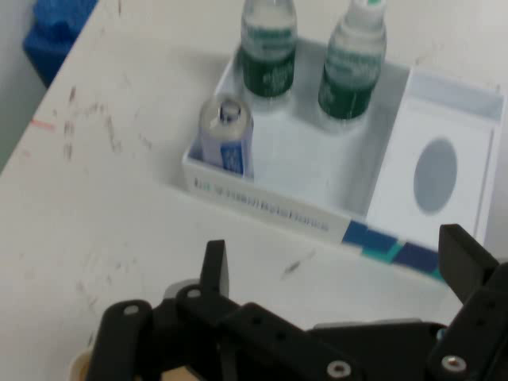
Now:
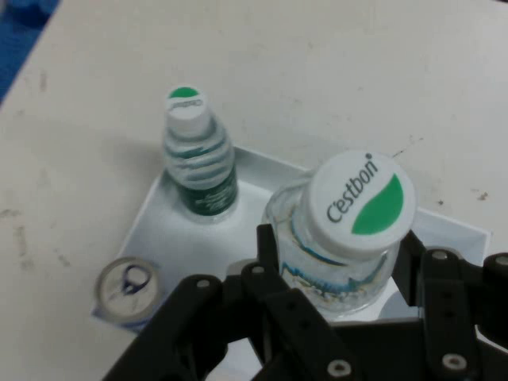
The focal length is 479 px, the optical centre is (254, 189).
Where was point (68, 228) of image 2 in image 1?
[149, 118]
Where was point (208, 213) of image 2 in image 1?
[271, 93]
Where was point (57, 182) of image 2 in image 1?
[137, 84]
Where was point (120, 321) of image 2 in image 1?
[220, 140]
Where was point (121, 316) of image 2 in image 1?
[220, 136]
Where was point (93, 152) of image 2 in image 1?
[165, 61]
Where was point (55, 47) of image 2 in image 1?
out of view
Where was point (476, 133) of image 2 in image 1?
[488, 44]
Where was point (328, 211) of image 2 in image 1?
out of view
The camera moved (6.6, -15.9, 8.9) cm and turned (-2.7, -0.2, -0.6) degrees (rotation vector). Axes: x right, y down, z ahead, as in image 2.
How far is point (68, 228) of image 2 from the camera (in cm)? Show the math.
Same point in image 1: (149, 118)
Lens distortion: small
Corrected for the turn = (149, 118) rotated by (2.7, 0.2, 0.6) degrees = (151, 94)
Parallax in y = 94 - 228 = -134 px
Pixels from centre = 94 - 189 = -95 px
Depth = (focal length * move down - pixels from centre * move ahead) / parallax = (479 * (-15.9) - (-95) * 8.9) / (-134) = (-7616.1 - (-845.5)) / (-134) = -6770.6 / (-134) = 50.5 cm
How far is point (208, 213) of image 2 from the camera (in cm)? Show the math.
Same point in image 1: (271, 93)
Lens distortion: small
Corrected for the turn = (271, 93) rotated by (2.7, 0.2, 0.6) degrees = (274, 69)
Parallax in y = 69 - 213 = -144 px
Pixels from centre = 69 - 189 = -120 px
Depth = (focal length * move down - pixels from centre * move ahead) / parallax = (479 * (-15.9) - (-120) * 8.9) / (-144) = (-7616.1 - (-1068)) / (-144) = -6548.1 / (-144) = 45.5 cm
